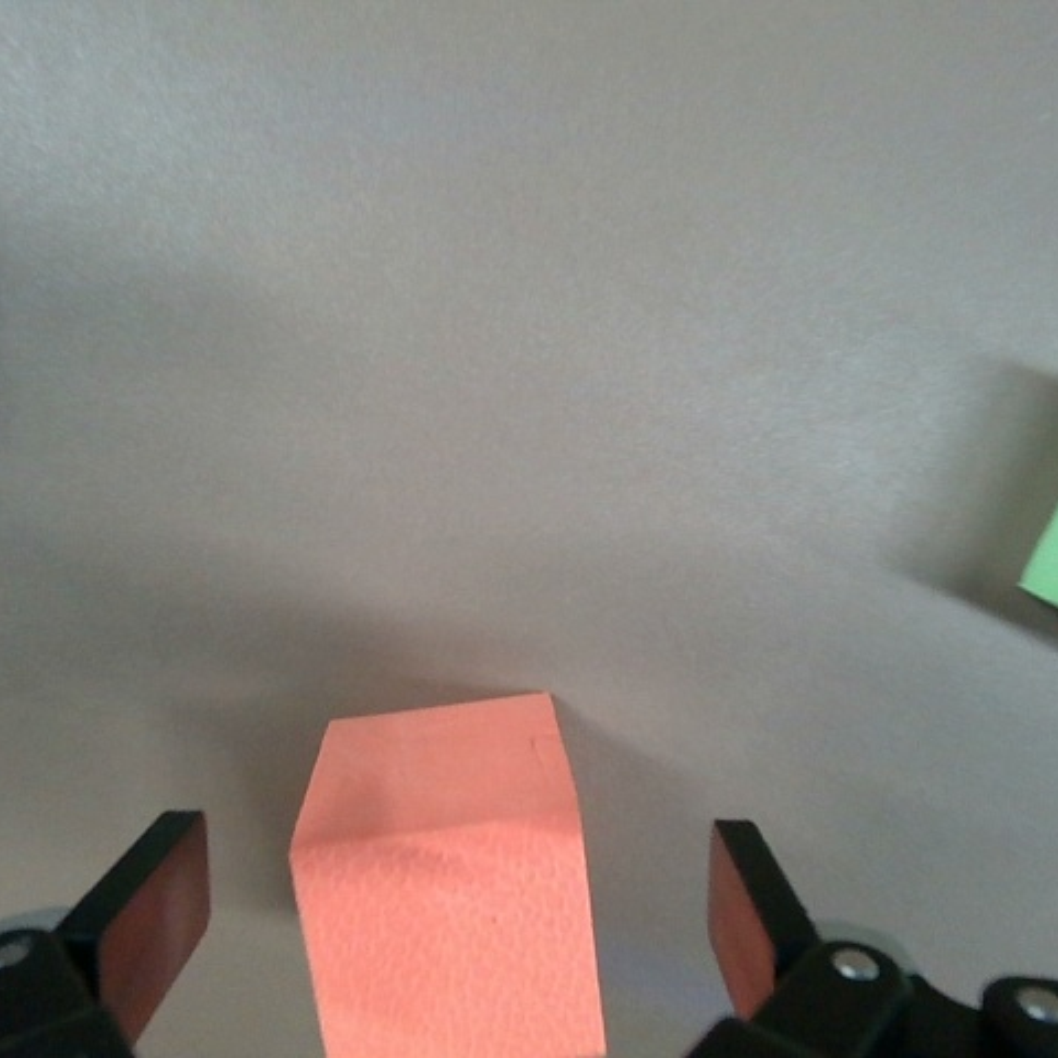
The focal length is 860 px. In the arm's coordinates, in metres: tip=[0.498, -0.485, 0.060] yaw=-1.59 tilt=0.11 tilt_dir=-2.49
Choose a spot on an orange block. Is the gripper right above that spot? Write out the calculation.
Orange block: at (435, 843)
Where the gripper would land: (460, 853)
Offset right in the image ≈ -0.005 m
Offset up in the image ≈ 0.002 m
Image right, in the arm's axes = (cos(yaw), sin(yaw)) = (cos(-1.59), sin(-1.59)) = (-0.019, -1.000)
Image up, in the arm's axes = (-sin(yaw), cos(yaw)) = (1.000, -0.019)
Move = offset right * image right + offset up * image up = -0.005 * (-0.019, -1.000) + 0.002 * (1.000, -0.019) = (0.002, 0.005) m
Target = tip + move = (0.498, -0.485) + (0.002, 0.005) = (0.500, -0.480) m
Distance to move = sqrt(0.002^2 + 0.005^2) = 0.005 m
Lined up (within 0.02 m)? 0.005 < 0.02, so yes
